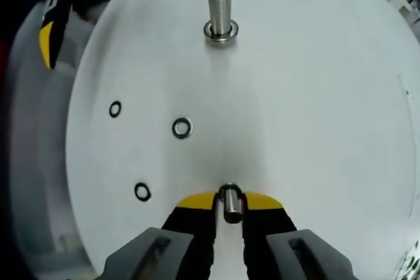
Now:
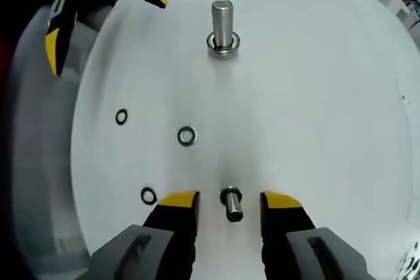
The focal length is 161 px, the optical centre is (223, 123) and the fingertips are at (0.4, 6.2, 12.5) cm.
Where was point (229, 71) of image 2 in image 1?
[226, 60]
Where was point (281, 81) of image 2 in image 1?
[281, 71]
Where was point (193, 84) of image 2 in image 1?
[188, 74]
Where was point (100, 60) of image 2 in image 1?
[96, 52]
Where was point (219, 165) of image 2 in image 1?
[216, 159]
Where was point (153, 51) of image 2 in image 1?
[149, 42]
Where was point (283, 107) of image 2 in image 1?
[283, 98]
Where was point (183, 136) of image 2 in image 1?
[178, 128]
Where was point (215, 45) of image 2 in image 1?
[212, 32]
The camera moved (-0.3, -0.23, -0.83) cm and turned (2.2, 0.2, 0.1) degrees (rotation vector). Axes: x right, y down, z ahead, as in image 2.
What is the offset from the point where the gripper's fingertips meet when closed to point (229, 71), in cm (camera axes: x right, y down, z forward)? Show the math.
Match in image 1: (226, 60)
Lens distortion: small
Corrected for the turn = (226, 60) rotated by (-2.2, -0.2, -0.1) degrees = (225, 67)
Shift in x = 225 − 229 = -4 px, too small to triangulate
Depth by eye ≈ 16.9 cm
Right of the camera ≈ 0.7 cm
Down from the camera ≈ -5.6 cm
From the fingertips = (right, down, depth) − fingertips = (0.7, -5.6, 16.9) − (0.4, 6.2, 12.5) = (0.3, -11.8, 4.4) cm
Between the fingers? no
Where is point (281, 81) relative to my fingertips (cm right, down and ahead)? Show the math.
Match in image 1: (281, 71)
Lens distortion: small
Corrected for the turn = (281, 71) rotated by (-2.2, -0.2, -0.1) degrees = (280, 78)
Shift in y = 78 − 81 = -3 px, too small to triangulate
Depth by eye ≈ 16.5 cm
Right of the camera ≈ 6.4 cm
Down from the camera ≈ -4.6 cm
From the fingertips = (right, down, depth) − fingertips = (6.4, -4.6, 16.5) − (0.4, 6.2, 12.5) = (6.0, -10.8, 4.0) cm
Between the fingers? no
